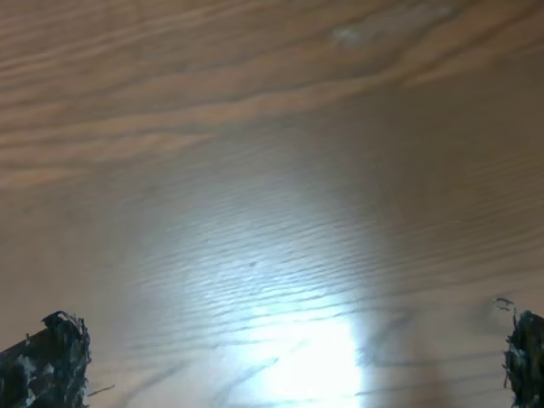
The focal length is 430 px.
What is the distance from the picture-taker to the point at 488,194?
31.6 centimetres

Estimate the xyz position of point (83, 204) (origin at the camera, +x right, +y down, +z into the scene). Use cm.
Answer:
(-14.6, 0.1, 33.5)

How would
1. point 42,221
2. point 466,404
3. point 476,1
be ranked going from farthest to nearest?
point 466,404 → point 42,221 → point 476,1

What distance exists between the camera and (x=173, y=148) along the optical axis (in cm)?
32.0

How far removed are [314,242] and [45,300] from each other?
22.8 centimetres

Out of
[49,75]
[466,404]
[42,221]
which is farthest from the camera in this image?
[466,404]

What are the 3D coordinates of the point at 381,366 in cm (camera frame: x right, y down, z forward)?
(9.4, 13.9, 35.8)

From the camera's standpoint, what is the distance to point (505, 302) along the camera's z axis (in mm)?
338

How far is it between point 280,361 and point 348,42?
0.26 m

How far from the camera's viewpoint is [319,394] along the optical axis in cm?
36.9

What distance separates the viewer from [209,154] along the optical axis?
1.051 ft

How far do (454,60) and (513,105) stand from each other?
5.5 cm

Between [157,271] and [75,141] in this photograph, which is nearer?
[75,141]

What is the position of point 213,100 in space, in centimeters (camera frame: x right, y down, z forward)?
(-4.2, -7.5, 31.0)

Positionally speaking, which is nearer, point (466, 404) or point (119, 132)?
point (119, 132)

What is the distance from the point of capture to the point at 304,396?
37.0 centimetres

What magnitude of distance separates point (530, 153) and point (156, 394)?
36.5 cm

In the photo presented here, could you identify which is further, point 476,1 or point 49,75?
point 49,75

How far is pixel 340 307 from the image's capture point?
0.35 metres

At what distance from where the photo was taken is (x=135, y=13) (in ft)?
0.98

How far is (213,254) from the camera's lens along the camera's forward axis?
34.0 centimetres

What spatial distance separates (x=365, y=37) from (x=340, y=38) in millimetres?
17

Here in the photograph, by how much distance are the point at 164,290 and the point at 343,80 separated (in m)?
0.22
